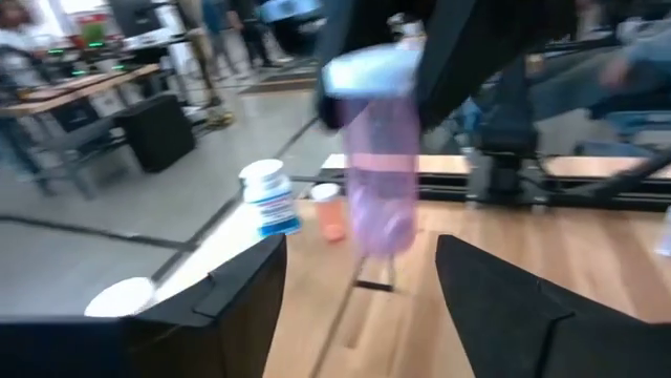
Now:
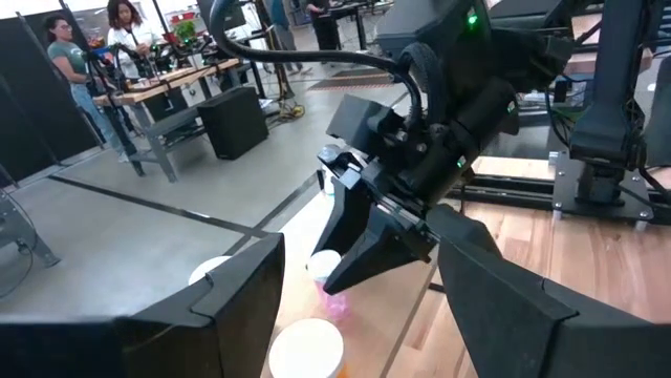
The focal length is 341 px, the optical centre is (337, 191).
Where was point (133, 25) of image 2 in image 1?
[26, 26]
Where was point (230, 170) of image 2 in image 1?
[156, 183]
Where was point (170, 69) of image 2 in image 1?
[75, 76]
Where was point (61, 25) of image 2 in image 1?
out of view
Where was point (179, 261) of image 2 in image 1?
[102, 288]
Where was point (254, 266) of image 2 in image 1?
on the gripper
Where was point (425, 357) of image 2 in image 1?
[361, 354]
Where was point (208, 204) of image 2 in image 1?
[132, 221]
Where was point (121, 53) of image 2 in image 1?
[10, 57]
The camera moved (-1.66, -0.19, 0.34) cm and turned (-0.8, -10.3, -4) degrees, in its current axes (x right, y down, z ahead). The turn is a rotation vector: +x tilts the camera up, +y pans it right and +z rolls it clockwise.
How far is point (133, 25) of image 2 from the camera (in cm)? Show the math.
Same point in image 1: (26, 26)
Lens distortion: small
Corrected for the turn = (26, 26) rotated by (0.8, 10.3, 4) degrees = (132, 25)
Disparity in x = 132 − 133 = -1 px, too small to triangulate
Depth ≈ 342.8 cm
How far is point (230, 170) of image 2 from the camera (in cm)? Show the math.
Same point in image 1: (156, 183)
Lens distortion: small
Corrected for the turn = (156, 183) rotated by (0.8, 10.3, 4) degrees = (229, 169)
Disparity in x = 229 − 230 = -1 px, too small to triangulate
Depth ≈ 323.1 cm
